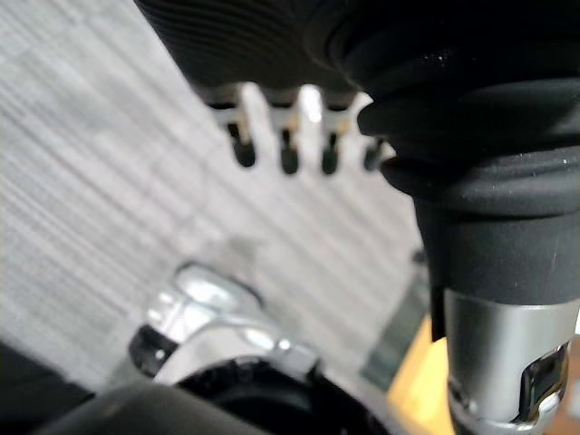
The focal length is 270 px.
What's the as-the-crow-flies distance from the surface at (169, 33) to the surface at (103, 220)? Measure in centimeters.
About 50.5 centimeters.

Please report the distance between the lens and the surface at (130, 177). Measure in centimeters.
About 50.3 centimeters.

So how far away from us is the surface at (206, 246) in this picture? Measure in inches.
About 21.2 inches.

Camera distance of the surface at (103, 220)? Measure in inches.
About 18.9 inches.

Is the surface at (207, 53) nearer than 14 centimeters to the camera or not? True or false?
True.

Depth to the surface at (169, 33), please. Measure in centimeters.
About 7.8 centimeters.

